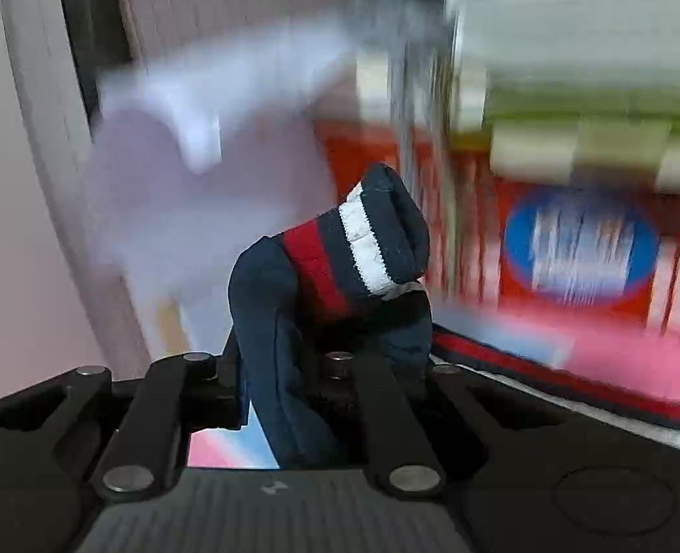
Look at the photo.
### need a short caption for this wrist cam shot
Gripper holding dark striped fabric

### So is the red box at [582, 245] further from the camera than 5 inches, would you say? Yes or no?
yes

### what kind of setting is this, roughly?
cluttered indoor space

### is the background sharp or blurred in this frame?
blurred, looks like motion blur

### Estimate the real-world distance between the red box at [582, 245] and the spot at pixel [214, 287]. (Unit: inches)
The distance separating the red box at [582, 245] and the spot at pixel [214, 287] is roughly 9.3 inches.

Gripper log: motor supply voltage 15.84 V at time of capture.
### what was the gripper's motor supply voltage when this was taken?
15.84 V

